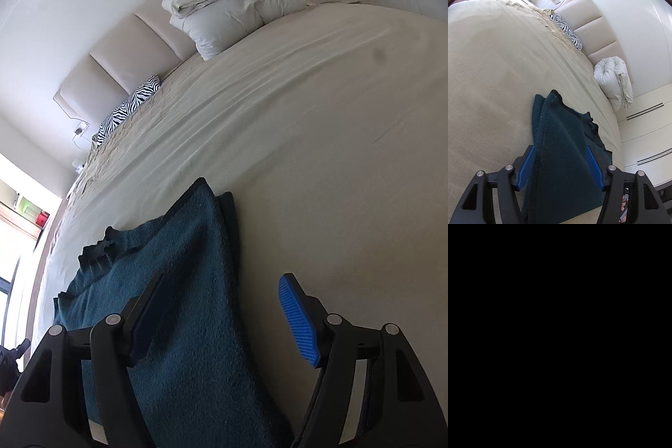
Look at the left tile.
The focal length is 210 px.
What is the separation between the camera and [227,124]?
11.91 inches

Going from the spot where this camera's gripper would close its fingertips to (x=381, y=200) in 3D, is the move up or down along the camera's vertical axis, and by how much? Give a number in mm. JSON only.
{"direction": "up", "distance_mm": 52}

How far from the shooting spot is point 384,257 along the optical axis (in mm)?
109

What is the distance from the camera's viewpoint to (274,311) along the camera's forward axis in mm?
137

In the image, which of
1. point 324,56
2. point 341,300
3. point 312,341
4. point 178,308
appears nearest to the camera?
point 312,341

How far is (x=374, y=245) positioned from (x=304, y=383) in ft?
0.332

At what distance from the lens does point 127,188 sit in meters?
0.425

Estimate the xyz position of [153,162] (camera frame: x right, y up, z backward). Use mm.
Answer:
(-146, 128, -410)

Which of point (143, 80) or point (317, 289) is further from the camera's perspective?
point (143, 80)

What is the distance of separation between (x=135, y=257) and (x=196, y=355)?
6.10 inches

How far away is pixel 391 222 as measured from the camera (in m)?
0.115

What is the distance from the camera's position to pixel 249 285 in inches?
6.25

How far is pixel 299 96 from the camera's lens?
242mm

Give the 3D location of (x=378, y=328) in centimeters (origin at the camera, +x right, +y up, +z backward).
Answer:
(9.2, -6.3, -9.1)

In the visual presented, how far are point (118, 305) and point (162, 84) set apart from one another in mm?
1379

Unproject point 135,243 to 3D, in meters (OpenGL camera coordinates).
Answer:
(-0.120, -0.026, -0.270)

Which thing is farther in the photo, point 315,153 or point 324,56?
point 324,56

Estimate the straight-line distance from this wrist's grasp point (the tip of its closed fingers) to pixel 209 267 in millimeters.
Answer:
47

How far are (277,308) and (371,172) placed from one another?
0.130 m

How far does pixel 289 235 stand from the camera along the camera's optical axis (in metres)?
0.161

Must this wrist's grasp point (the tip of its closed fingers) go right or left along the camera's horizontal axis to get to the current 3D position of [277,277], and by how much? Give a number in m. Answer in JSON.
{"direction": "right", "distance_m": 0.038}

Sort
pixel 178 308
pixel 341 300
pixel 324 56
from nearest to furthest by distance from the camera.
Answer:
pixel 341 300 < pixel 178 308 < pixel 324 56

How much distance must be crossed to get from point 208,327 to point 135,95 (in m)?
1.536

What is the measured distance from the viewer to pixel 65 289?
402 mm

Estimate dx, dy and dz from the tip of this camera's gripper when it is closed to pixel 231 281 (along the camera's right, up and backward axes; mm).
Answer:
(4, -9, -27)

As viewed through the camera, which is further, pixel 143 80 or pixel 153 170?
pixel 143 80

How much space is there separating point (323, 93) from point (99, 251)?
42.3 centimetres
